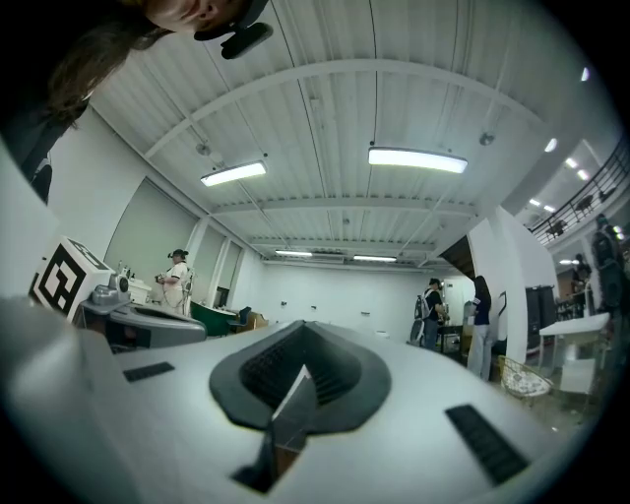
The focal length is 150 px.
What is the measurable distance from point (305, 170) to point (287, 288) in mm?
3914

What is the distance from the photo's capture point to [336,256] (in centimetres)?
457.7

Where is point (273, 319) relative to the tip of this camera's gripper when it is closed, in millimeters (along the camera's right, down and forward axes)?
(-1253, 2299, 4647)

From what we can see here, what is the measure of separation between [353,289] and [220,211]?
434.3cm

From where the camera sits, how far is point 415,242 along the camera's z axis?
11.227 ft

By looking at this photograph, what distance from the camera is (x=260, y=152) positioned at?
1.760m

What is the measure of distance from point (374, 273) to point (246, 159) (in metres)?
4.577

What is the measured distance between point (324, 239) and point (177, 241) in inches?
140.31

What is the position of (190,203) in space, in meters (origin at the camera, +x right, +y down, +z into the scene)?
(-2.635, -1.054, 2.677)

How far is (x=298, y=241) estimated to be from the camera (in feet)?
13.713

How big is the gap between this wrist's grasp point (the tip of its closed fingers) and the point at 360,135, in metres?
1.965

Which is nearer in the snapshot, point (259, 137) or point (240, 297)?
point (259, 137)

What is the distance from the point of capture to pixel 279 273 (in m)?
5.190

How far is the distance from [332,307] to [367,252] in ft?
6.732

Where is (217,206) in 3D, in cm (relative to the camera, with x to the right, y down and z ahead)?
(-216.9, -104.7, 306.9)

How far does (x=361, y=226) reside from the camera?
3.179 m

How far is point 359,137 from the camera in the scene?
1.412 meters

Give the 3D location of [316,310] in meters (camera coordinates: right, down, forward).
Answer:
(0.210, 1.920, 4.579)

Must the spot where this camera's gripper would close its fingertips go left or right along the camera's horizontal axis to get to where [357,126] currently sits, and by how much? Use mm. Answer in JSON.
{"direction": "right", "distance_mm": 530}

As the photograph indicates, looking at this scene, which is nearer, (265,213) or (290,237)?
(265,213)

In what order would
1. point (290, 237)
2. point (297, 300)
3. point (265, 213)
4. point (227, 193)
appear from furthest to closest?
point (297, 300) > point (290, 237) > point (265, 213) > point (227, 193)

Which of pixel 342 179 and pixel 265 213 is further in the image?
pixel 265 213

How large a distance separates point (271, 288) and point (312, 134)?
4699 millimetres

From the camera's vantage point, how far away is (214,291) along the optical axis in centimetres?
339.0

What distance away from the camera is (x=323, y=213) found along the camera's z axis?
114.85 inches

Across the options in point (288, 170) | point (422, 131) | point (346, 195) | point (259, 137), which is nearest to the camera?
point (422, 131)

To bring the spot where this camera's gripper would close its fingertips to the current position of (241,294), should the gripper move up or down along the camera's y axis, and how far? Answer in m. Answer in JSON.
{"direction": "down", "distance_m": 1.322}
